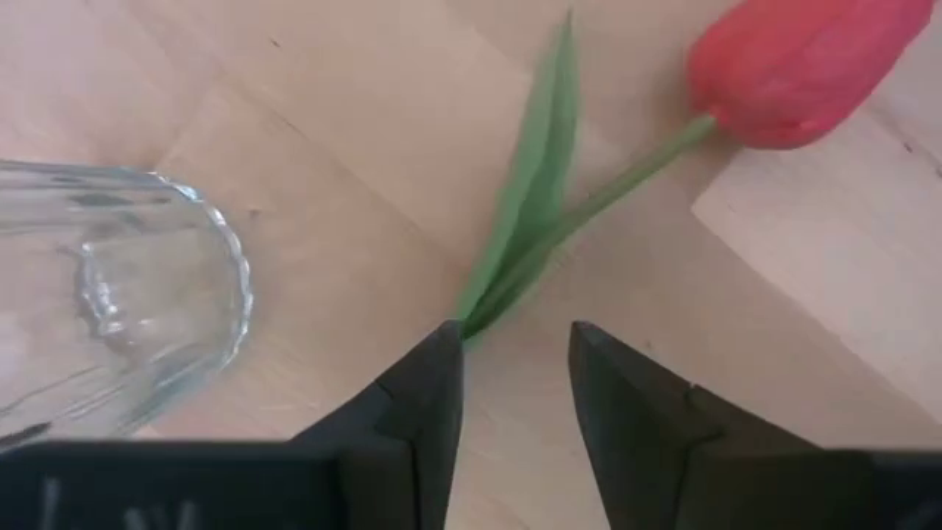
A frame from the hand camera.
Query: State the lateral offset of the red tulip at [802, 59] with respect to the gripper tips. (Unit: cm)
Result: 5.7cm to the right, more or less.
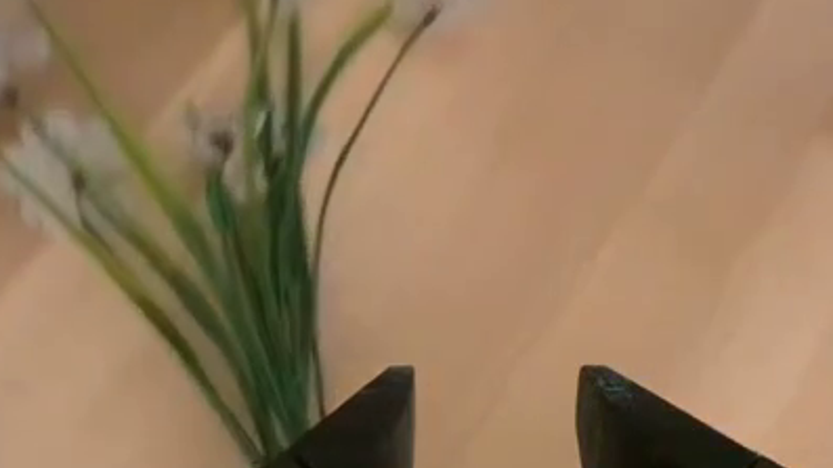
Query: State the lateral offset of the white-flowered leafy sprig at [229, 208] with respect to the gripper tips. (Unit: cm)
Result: 7.0cm to the left, more or less.
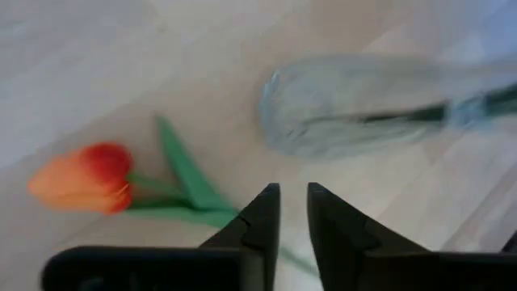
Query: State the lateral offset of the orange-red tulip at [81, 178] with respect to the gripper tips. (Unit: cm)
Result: 11.4cm to the left, more or less.
